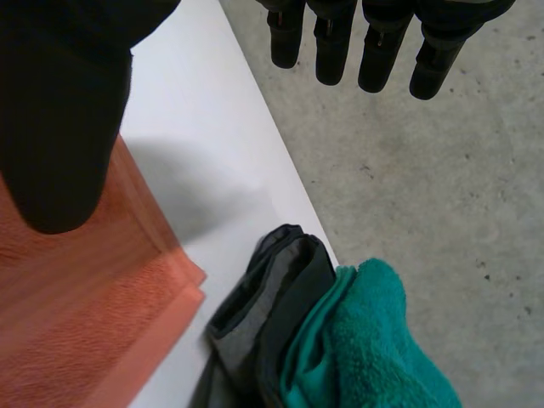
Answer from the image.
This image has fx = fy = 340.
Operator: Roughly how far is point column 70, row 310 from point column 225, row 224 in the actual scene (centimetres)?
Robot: 16.0 cm
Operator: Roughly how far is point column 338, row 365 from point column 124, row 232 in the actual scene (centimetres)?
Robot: 13.7 cm
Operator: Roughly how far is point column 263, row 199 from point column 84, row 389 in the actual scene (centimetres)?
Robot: 27.7 cm
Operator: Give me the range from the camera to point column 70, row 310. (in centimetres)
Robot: 14.8 cm
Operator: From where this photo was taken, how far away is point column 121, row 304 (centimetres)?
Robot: 17.1 cm
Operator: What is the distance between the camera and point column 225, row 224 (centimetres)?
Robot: 29.7 cm
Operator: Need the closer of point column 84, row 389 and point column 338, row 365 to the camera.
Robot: point column 84, row 389
